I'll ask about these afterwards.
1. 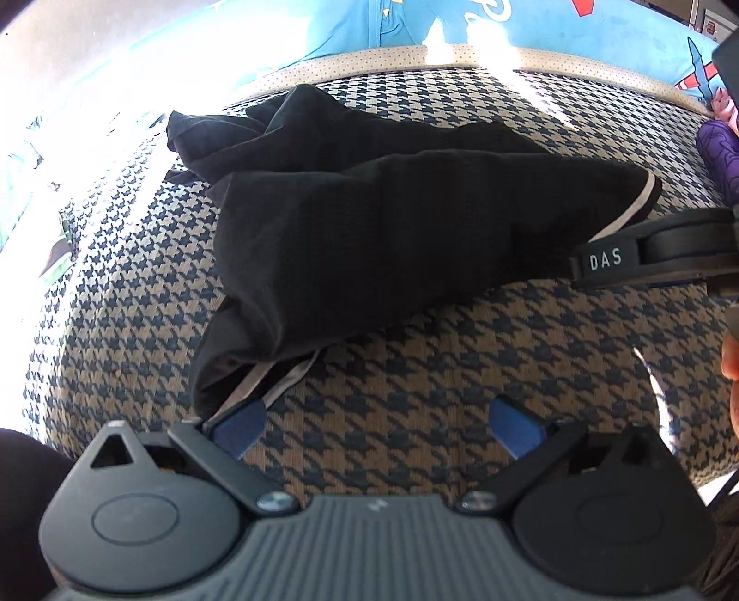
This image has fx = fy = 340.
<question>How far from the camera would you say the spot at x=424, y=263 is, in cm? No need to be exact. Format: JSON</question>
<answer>{"result_cm": 18}</answer>
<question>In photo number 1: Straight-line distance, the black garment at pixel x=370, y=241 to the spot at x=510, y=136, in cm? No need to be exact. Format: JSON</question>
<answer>{"result_cm": 19}</answer>
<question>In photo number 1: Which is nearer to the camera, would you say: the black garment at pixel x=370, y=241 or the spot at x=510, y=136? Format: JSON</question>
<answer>{"result": "black garment at pixel x=370, y=241"}</answer>
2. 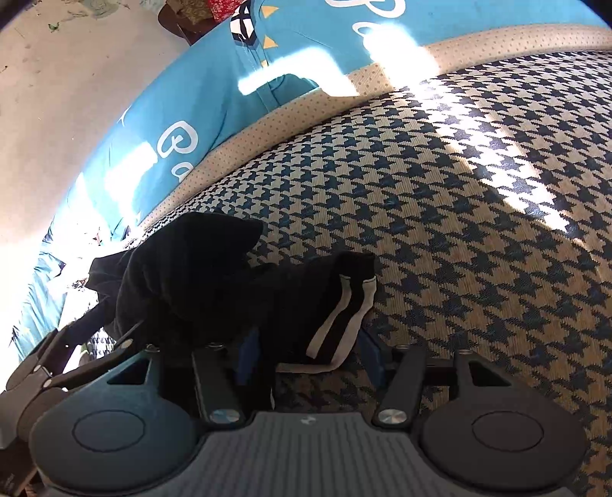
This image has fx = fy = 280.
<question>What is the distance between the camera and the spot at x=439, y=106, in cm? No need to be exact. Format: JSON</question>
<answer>{"result_cm": 22}</answer>
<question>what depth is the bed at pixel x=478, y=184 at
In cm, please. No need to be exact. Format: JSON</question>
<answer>{"result_cm": 17}</answer>
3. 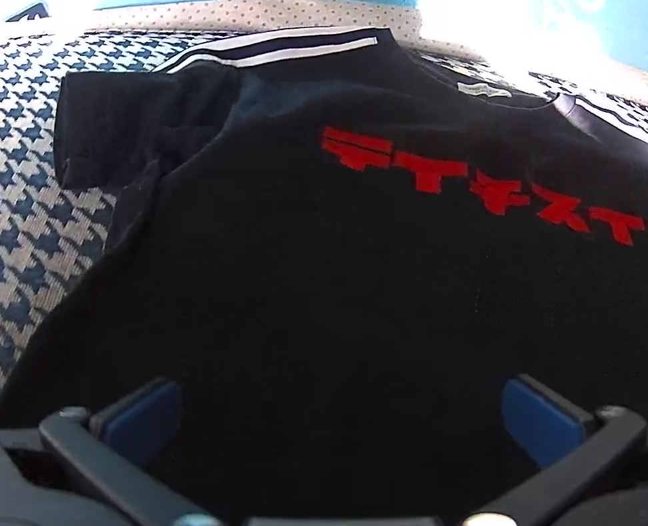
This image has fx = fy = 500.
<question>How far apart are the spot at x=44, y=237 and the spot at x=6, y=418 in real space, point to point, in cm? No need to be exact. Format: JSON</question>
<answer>{"result_cm": 11}</answer>
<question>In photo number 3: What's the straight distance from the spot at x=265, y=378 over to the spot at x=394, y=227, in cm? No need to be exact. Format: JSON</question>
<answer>{"result_cm": 11}</answer>
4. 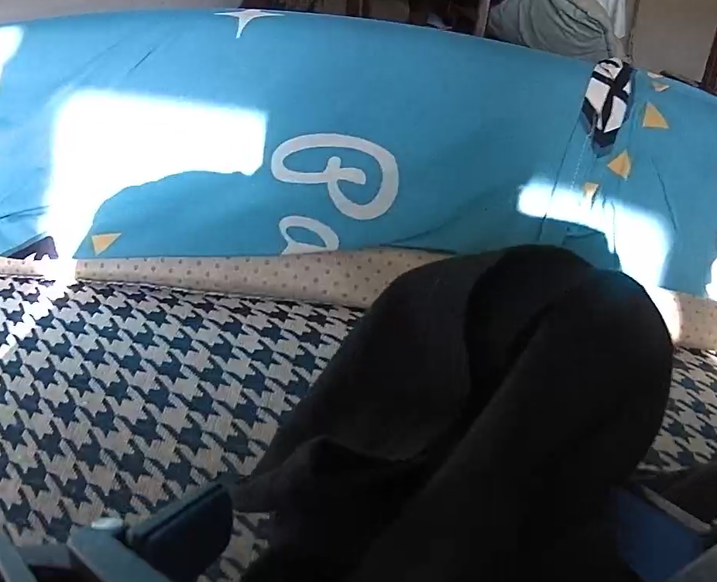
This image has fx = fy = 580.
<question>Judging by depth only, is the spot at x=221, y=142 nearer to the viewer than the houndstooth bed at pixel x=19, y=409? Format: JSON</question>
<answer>{"result": false}</answer>
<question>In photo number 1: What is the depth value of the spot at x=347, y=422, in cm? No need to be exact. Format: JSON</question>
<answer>{"result_cm": 19}</answer>
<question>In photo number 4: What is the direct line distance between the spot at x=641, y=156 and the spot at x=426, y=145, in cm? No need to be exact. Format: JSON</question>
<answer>{"result_cm": 15}</answer>
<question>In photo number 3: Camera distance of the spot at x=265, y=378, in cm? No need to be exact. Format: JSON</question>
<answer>{"result_cm": 18}</answer>
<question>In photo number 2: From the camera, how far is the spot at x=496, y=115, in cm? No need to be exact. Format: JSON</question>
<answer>{"result_cm": 18}</answer>
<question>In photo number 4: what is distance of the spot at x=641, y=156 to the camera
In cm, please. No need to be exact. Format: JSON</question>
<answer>{"result_cm": 35}</answer>
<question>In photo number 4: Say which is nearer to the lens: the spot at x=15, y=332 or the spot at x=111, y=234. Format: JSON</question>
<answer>{"result": "spot at x=15, y=332"}</answer>
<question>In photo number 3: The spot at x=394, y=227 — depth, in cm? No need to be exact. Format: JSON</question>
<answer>{"result_cm": 25}</answer>
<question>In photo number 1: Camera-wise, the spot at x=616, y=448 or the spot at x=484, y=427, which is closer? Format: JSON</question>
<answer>{"result": "spot at x=616, y=448"}</answer>
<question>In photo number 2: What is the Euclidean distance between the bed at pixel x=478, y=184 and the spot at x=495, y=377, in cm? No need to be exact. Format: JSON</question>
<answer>{"result_cm": 15}</answer>
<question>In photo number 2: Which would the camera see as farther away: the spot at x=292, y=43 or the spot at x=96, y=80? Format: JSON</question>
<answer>{"result": "spot at x=96, y=80"}</answer>
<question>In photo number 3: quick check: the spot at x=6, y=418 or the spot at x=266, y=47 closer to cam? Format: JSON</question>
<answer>{"result": "spot at x=6, y=418"}</answer>
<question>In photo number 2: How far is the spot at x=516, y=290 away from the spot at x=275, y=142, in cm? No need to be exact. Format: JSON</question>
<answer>{"result_cm": 30}</answer>
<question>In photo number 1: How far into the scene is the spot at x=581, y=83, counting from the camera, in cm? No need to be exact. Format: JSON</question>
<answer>{"result_cm": 35}</answer>
